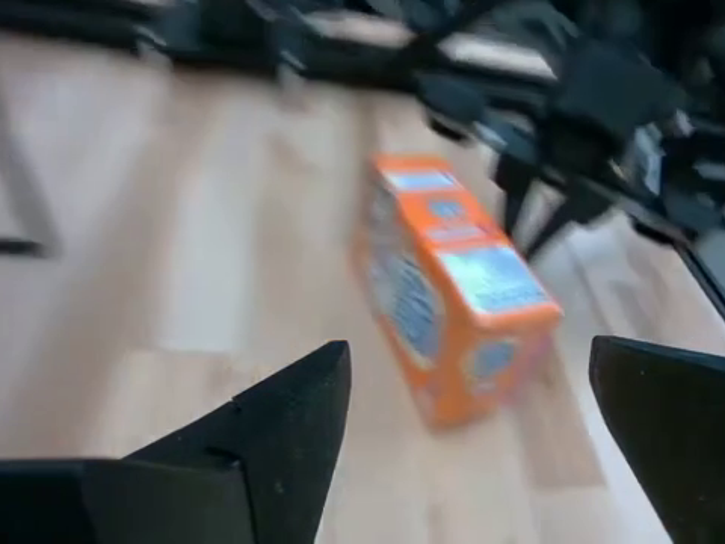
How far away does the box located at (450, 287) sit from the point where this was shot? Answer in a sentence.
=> Seen from the camera, the box located at (450, 287) lies at a depth of 0.202 metres.
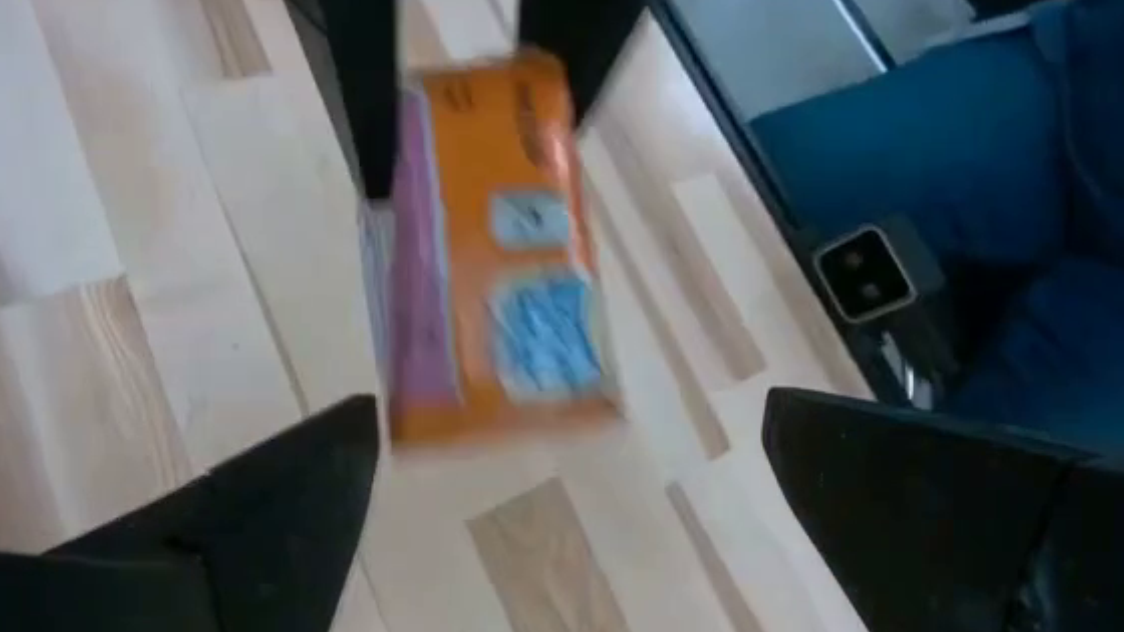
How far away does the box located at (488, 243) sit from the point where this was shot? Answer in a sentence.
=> Seen from the camera, the box located at (488, 243) lies at a depth of 0.109 metres.
